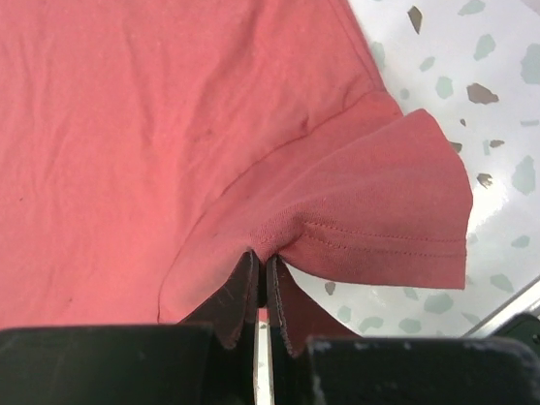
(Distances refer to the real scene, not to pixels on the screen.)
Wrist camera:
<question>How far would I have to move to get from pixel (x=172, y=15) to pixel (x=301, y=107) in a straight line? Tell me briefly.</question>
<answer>Roughly 136 mm in a straight line.</answer>
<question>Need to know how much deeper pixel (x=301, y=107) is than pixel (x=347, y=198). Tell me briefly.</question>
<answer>Roughly 120 mm.</answer>
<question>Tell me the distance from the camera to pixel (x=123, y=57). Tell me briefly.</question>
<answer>Estimated at 334 mm.</answer>
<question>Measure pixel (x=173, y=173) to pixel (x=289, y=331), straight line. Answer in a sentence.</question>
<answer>I'd say 272 mm.</answer>
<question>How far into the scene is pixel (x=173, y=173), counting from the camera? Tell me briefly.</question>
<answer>326 mm.</answer>
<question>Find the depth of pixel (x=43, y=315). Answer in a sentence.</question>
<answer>I'd say 383 mm.</answer>
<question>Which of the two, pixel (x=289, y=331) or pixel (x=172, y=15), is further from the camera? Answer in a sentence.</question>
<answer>The more distant is pixel (x=172, y=15).</answer>
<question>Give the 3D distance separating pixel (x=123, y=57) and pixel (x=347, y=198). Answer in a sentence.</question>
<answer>The distance is about 262 mm.</answer>
